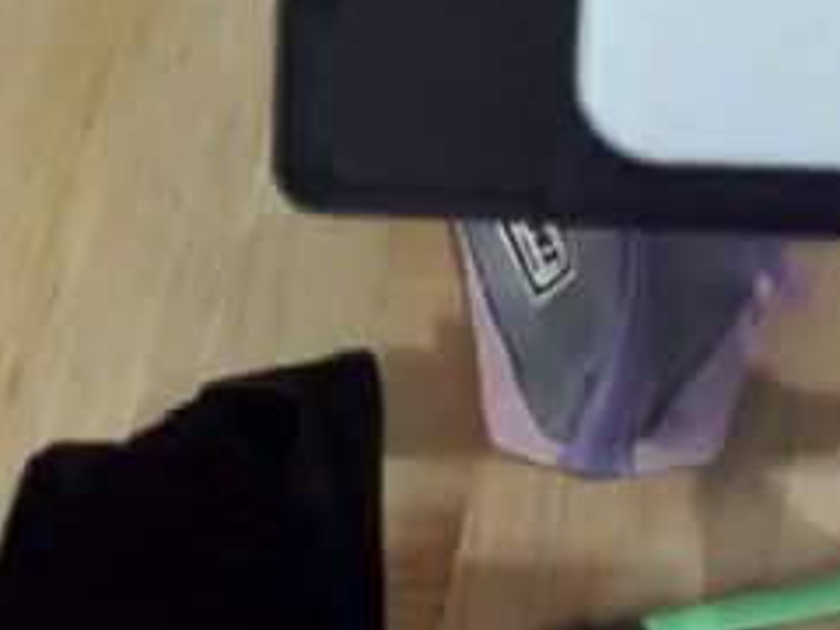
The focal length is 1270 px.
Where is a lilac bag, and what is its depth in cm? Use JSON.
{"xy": [617, 313], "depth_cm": 32.1}
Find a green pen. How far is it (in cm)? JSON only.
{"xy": [705, 628], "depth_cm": 36.4}
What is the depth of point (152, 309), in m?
0.406
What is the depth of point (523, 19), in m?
0.132
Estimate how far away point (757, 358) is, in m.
0.393
